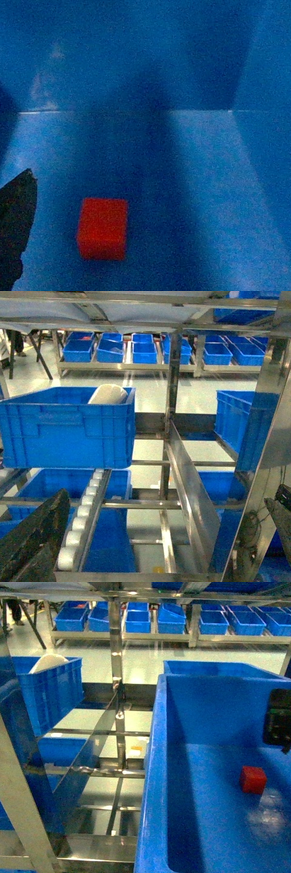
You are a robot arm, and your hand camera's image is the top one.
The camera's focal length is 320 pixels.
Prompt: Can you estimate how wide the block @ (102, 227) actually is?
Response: about 0.038 m

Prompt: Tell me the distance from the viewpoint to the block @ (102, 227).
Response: about 0.248 m

